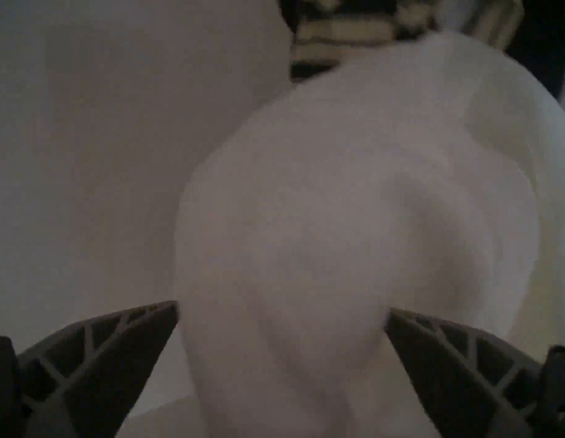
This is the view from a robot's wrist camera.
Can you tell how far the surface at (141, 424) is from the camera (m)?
0.343m

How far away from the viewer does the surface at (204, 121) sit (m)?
0.380m

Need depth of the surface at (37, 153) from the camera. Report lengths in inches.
10.9in

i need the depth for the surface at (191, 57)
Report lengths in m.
0.361m

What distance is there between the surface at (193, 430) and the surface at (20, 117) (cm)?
41.0cm

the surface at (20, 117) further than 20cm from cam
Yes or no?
yes

